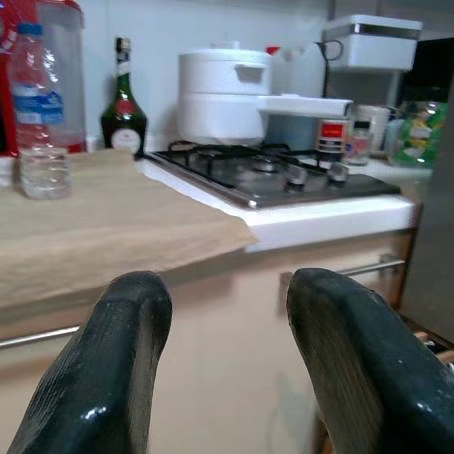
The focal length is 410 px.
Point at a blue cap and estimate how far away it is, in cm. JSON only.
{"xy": [26, 29], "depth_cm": 52.0}
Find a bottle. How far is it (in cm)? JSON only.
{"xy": [37, 100], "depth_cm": 54.6}
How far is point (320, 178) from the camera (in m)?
0.680
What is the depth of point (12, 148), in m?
0.683
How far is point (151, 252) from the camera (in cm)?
44.2
